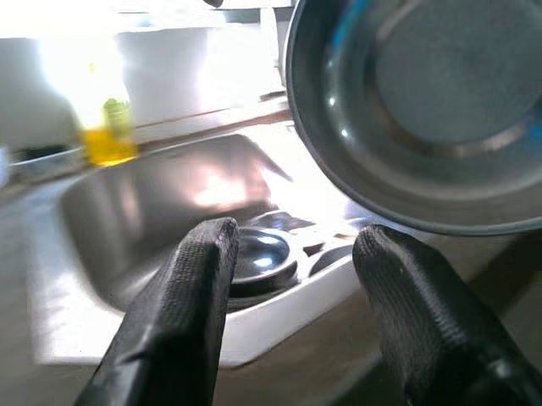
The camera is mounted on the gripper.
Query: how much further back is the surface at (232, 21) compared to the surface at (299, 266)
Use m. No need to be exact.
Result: About 0.25 m
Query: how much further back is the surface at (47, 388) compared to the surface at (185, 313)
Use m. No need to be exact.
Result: About 0.10 m
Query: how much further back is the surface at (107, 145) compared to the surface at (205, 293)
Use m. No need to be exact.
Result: About 0.47 m
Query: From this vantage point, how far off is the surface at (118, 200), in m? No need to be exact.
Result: About 0.53 m
